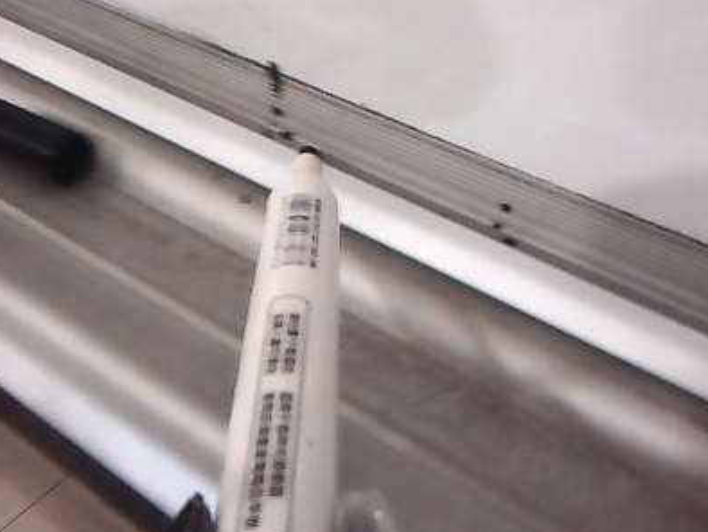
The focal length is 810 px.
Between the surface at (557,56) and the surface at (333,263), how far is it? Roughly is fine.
About 57 millimeters
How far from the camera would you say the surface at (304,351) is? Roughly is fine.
About 122 millimeters
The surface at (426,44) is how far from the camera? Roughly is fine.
About 166 millimeters
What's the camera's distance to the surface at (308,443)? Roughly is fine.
About 108 millimeters
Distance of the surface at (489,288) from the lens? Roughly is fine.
About 184 millimeters
